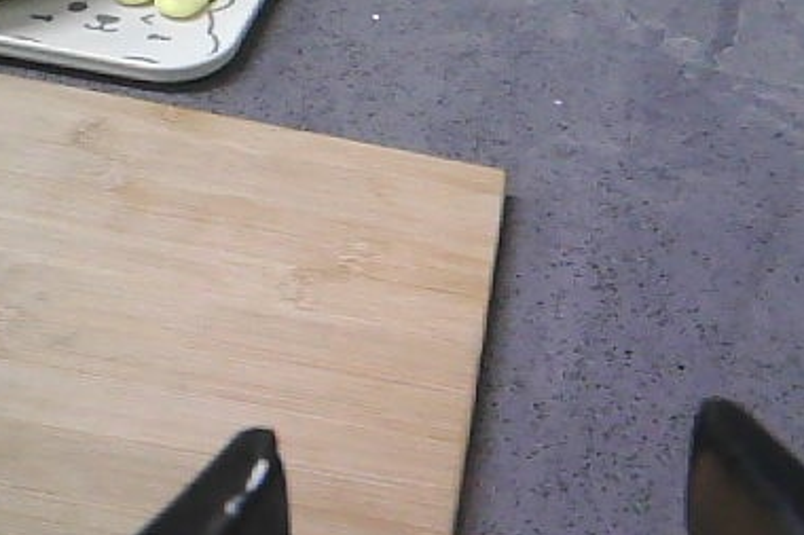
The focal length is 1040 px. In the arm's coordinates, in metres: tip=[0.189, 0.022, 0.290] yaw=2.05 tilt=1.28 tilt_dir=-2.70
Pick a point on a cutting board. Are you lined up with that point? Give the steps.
Cutting board: pixel (70, 286)
Spot straight below the gripper: below the image
Gap right in the image ≈ -0.128 m
Gap up in the image ≈ 0.199 m
Image right, in the arm's axes = (cos(yaw), sin(yaw)) = (cos(2.05), sin(2.05)) = (-0.461, 0.887)
Image up, in the arm's axes = (-sin(yaw), cos(yaw)) = (-0.887, -0.461)
Move = gap right × image right + gap up × image up = -0.128 × (-0.461, 0.887) + 0.199 × (-0.887, -0.461) = (-0.118, -0.205) m
Target = tip + move = (0.189, 0.022) + (-0.118, -0.205) = (0.071, -0.183) m
Distance to move = √((-0.118)² + (-0.205)²) = 0.237 m
Lined up (within 0.02 m)? 0.237 ≥ 0.02, so no
